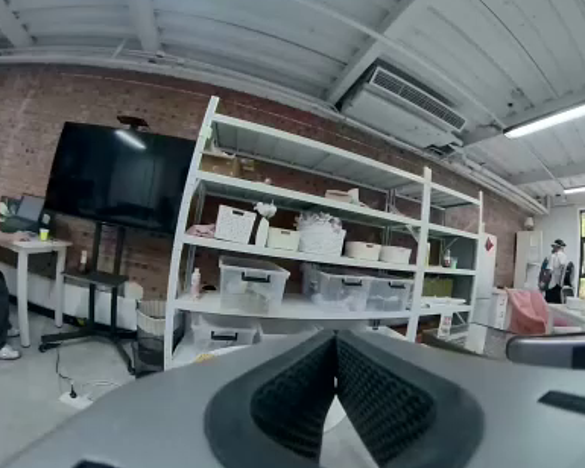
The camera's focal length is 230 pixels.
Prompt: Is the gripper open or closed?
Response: The gripper is closed, or very nearly so, with its fingertips together.

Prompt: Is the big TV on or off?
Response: The TV looks off, with a dark screen.

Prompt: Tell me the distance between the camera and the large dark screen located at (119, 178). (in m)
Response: Approximately 1.49 m

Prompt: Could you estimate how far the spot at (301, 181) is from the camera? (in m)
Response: Approximately 2.31 m

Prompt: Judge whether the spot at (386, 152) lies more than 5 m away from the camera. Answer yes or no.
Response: No

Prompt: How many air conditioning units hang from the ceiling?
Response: There is one air conditioning unit on the ceiling.

